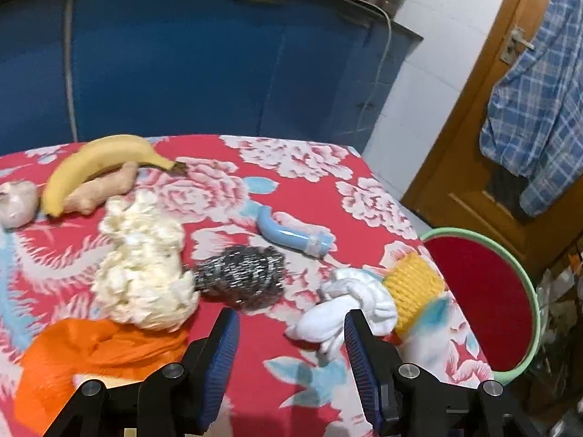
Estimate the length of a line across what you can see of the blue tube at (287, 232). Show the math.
Real size: about 7.0 cm
Endpoints: (257, 218), (328, 251)
Size in pixels = sqrt((328 - 257)^2 + (251 - 218)^2) = 78 px
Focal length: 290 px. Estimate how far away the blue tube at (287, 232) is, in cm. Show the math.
Distance from the camera = focal length * real size / size in pixels = 290 * 7.0 / 78 = 26.0 cm
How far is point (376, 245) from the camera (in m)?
0.29
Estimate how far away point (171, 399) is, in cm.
6.3
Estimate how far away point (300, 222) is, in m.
0.29
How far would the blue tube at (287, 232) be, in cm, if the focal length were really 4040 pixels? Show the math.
Distance from the camera = focal length * real size / size in pixels = 4040 * 7.0 / 78 = 362.6 cm
